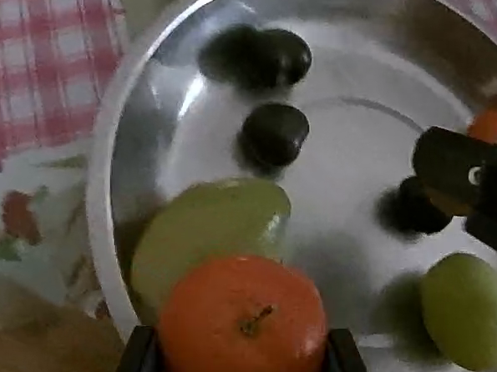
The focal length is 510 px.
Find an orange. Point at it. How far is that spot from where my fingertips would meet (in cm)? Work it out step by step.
Where the fingertips would meet: at (234, 338), depth ≈ 13.1 cm
Orange: at (242, 327), depth ≈ 10.6 cm
Ahead = object depth − fingertip depth = 10.6 − 13.1 = -2.5 cm
Right of the fingertips ≈ 0.2 cm
Down from the fingertips ≈ -0.9 cm
Distance = √(ahead² + right² + down²) = √((-2.5)² + 0.2² + (-0.9)²) = 2.7 cm
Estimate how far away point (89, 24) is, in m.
0.22
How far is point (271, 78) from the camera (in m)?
0.21
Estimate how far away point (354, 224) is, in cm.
21.7
